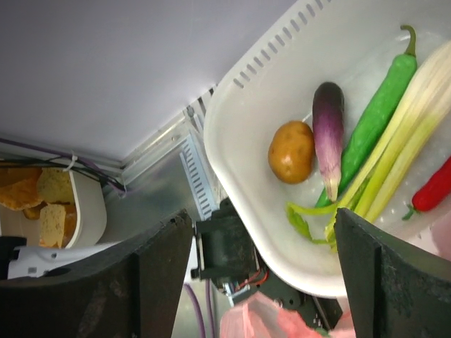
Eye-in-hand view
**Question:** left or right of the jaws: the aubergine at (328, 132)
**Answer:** right

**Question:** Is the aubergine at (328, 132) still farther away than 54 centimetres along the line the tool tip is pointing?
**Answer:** nope

